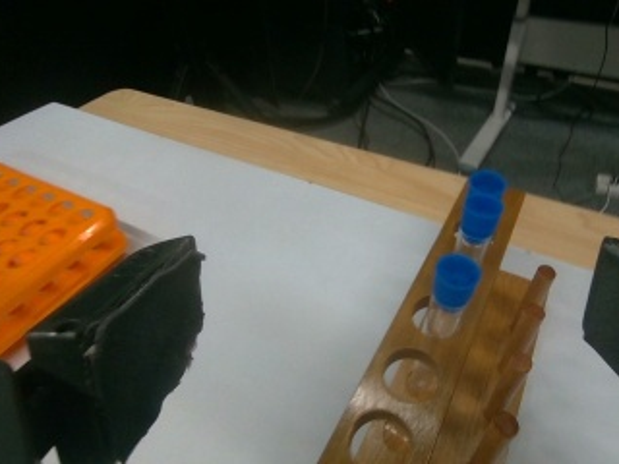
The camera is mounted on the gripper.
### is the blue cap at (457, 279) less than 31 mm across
yes

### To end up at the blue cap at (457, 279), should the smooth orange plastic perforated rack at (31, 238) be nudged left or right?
right

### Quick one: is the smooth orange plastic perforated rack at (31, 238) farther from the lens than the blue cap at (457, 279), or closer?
farther

